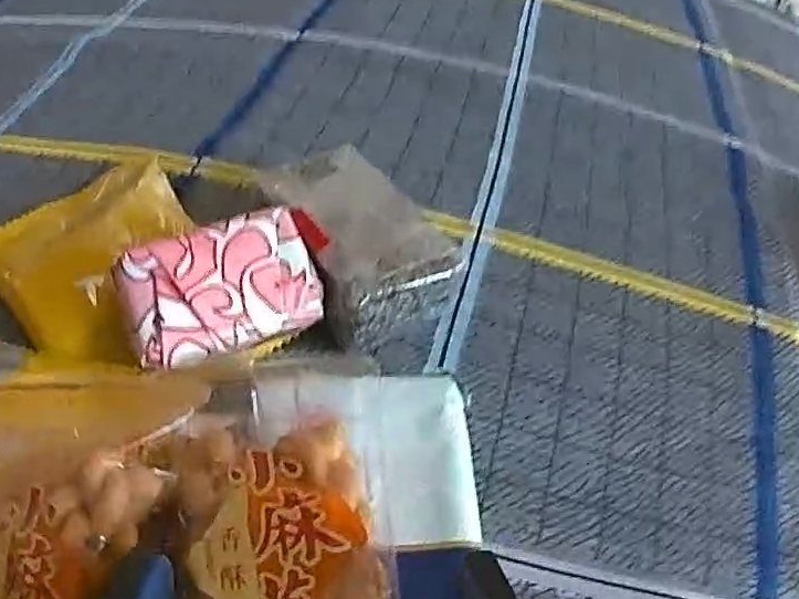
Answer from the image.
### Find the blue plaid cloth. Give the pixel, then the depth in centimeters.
(654, 239), 21.7 centimeters

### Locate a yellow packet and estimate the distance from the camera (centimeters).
(91, 261), 18.5 centimeters

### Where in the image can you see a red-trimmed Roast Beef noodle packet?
There isn't a red-trimmed Roast Beef noodle packet in this view.

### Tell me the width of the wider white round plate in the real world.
There isn't a wider white round plate in this view.

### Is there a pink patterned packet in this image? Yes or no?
yes

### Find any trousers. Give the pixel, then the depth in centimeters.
I don't see the trousers anywhere in the frame.

